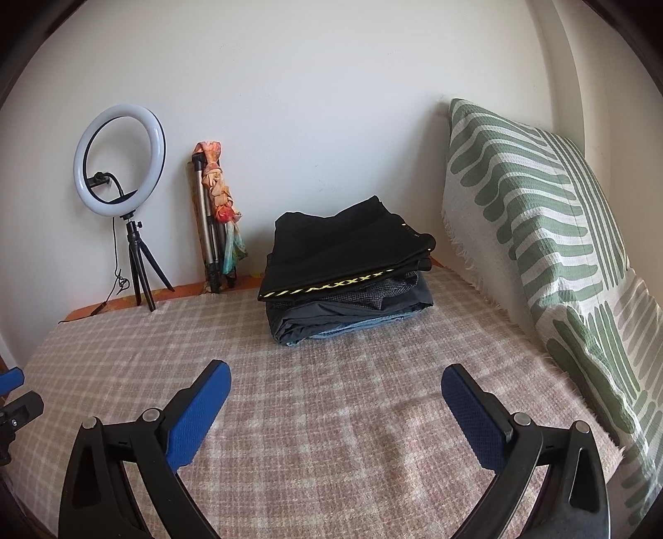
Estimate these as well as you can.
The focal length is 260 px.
What distance separates pixel [231, 191] from the camera? [centimetres] A rough figure will do.
~50 centimetres
What distance separates pixel [283, 496] from the camera? [centimetres] A rough figure will do.
~17 centimetres
What distance separates pixel [348, 483] from the camera? [centimetres] A rough figure will do.
~18 centimetres
